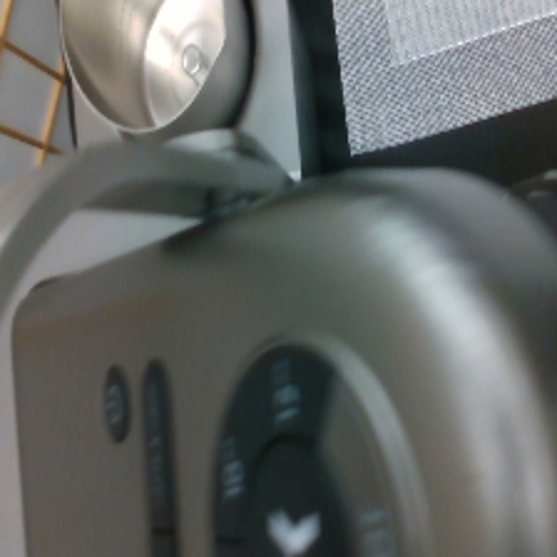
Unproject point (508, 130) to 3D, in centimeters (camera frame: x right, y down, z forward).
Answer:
(16.7, -7.5, 46.6)

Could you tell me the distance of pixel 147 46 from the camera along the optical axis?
1.392 ft

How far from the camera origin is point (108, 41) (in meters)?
0.40

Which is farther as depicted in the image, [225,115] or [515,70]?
[515,70]

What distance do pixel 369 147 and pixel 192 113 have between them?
19.3 cm

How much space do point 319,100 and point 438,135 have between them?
0.313 ft

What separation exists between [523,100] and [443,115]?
58mm

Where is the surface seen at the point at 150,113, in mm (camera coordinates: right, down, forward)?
(-93, -75, 417)

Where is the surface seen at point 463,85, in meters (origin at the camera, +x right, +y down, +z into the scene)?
(0.135, -0.099, 0.473)

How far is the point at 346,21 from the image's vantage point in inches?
19.31

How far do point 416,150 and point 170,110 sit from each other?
19.1 centimetres

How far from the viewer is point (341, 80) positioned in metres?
0.49

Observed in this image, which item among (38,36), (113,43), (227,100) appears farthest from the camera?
(38,36)

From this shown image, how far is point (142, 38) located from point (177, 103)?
4.0 cm

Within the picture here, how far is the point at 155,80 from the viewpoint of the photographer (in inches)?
16.56

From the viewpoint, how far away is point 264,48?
363mm

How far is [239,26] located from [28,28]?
1.810 feet

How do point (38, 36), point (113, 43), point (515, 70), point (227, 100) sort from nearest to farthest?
point (227, 100) < point (113, 43) < point (515, 70) < point (38, 36)

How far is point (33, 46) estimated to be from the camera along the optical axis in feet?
2.65

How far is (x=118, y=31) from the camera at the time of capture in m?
0.40

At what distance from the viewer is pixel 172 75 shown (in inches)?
16.45

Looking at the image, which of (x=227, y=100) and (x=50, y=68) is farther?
(x=50, y=68)
